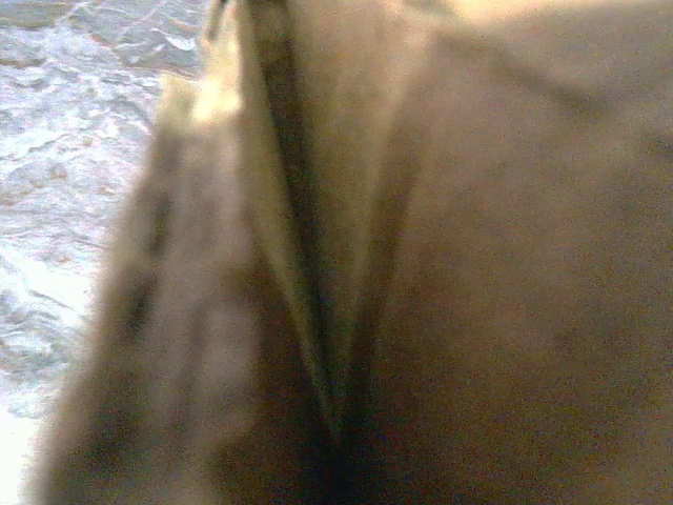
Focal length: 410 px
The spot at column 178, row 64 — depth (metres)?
Depth: 0.366 m.
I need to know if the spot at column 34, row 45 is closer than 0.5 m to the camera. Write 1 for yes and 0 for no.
1
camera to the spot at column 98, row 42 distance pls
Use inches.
Estimated at 14.4 in.
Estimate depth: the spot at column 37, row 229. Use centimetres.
Maybe 32.6 cm.
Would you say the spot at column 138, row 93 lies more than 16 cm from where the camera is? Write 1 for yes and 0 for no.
1
